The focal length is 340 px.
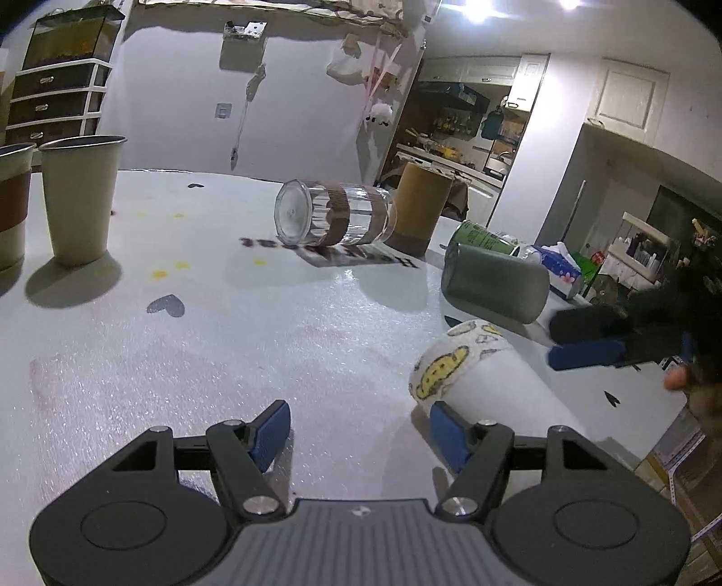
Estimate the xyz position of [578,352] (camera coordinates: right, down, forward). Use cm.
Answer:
(16.7, 1.8, 21.9)

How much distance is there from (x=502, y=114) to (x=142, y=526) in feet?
11.003

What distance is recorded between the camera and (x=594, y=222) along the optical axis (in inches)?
73.39

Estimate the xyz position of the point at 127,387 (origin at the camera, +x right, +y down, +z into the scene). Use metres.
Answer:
(-0.125, 0.032, 0.148)

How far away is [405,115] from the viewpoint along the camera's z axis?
10.215 ft

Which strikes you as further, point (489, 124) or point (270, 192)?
point (489, 124)

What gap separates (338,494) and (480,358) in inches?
3.62

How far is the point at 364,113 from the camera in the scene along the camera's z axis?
1133 millimetres

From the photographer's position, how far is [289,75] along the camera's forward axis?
954mm

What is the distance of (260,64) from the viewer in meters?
0.890

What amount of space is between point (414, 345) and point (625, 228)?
6.143ft

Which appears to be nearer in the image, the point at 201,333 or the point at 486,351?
the point at 486,351

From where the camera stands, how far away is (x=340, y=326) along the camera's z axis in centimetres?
26.4

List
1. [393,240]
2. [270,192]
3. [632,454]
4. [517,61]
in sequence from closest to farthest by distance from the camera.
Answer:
1. [632,454]
2. [393,240]
3. [270,192]
4. [517,61]

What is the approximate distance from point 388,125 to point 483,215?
1265 mm

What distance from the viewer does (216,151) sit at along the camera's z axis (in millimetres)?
1040

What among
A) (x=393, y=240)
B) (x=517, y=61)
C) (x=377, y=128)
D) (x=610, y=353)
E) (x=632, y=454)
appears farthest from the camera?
(x=517, y=61)

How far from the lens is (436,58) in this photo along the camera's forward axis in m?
2.595

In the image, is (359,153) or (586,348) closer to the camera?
(586,348)

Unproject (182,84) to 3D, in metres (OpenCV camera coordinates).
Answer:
(-0.622, -0.861, 0.829)

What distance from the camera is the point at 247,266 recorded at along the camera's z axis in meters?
0.302

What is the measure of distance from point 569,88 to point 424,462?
2.341m

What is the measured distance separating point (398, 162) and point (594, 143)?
136.1 cm
